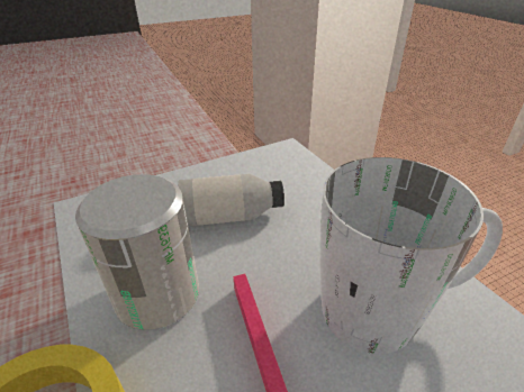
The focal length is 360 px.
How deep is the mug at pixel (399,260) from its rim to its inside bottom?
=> 11.7 centimeters
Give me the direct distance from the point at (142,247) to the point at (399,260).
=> 16.3 centimeters
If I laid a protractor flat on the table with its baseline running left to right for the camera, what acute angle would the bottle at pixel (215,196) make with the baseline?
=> 8°
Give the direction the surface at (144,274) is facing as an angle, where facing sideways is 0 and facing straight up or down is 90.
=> 0°
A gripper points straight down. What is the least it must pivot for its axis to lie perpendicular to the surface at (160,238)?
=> 90°
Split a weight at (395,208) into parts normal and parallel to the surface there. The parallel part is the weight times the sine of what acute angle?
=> 86°
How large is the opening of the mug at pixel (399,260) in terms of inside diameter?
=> 9.7 centimeters
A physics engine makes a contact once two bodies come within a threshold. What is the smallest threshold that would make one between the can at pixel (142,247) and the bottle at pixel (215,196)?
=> 4.2 centimeters
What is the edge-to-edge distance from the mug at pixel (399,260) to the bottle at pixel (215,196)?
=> 9.6 centimeters
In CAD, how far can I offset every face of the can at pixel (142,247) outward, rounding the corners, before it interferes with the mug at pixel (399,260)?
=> 10.0 centimeters
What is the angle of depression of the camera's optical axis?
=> 37°
